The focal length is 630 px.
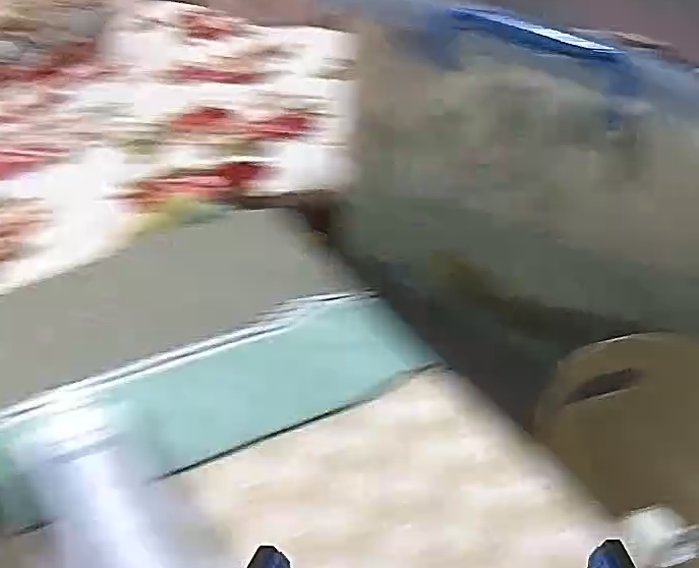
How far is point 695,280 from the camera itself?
0.410m

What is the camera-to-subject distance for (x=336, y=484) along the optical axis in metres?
0.192

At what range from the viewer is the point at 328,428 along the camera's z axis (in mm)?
211

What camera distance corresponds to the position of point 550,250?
454 mm

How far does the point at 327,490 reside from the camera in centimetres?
19.0

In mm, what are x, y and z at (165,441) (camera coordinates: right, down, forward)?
(-64, 51, 203)

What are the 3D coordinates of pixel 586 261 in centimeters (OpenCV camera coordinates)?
(17.6, -2.1, 44.5)

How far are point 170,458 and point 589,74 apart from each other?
0.334m

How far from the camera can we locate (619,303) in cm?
45.0

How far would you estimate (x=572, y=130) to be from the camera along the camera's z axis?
1.304 feet

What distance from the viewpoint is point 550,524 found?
178mm

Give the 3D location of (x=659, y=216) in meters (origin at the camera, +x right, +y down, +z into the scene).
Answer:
(0.215, -0.055, 0.402)

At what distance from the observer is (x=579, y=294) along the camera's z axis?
462mm
